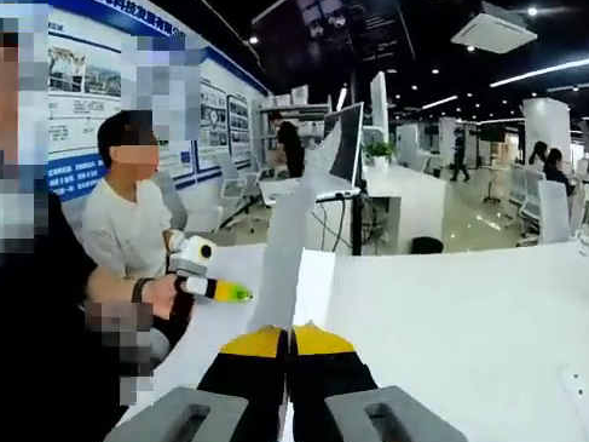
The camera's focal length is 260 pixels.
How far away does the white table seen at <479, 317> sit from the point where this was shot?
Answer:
Its depth is about 12.9 inches.
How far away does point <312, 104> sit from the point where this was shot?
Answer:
Its depth is about 172.5 inches.
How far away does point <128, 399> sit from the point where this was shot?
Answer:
Its depth is about 8.2 inches.
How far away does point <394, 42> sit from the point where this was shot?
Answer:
Its depth is about 19.9 inches.
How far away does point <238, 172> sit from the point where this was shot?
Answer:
Its depth is about 137.6 inches.
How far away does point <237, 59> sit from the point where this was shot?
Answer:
Its depth is about 133.8 inches.
